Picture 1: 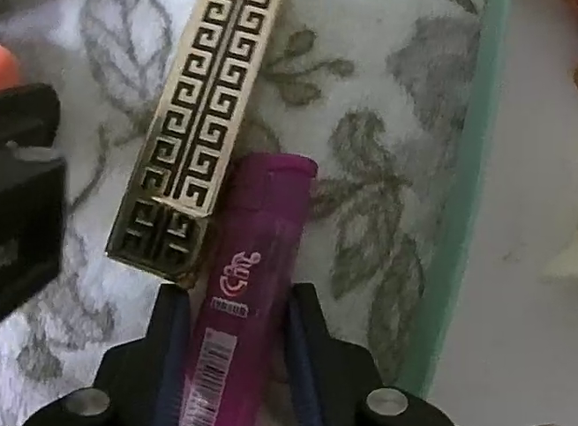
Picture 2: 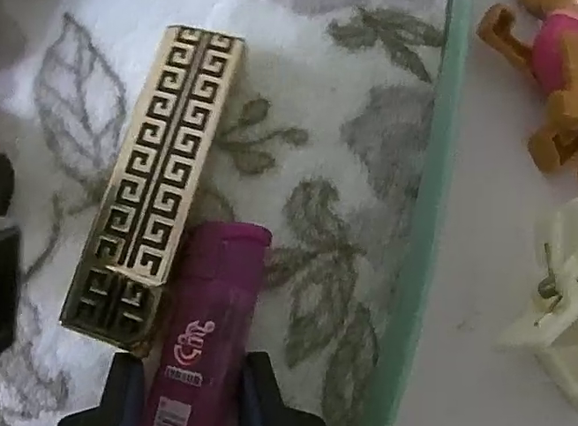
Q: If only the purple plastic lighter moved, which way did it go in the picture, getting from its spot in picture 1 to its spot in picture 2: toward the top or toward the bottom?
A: Toward the bottom
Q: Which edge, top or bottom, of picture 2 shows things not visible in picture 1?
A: Top
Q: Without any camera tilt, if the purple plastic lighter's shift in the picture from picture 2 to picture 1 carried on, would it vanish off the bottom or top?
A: Top
